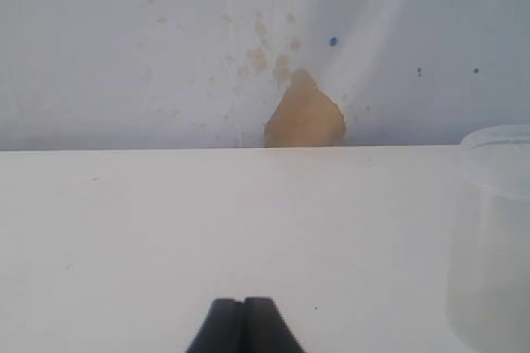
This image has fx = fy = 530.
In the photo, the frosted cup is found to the right of the gripper.
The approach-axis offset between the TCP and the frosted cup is 0.192 meters.
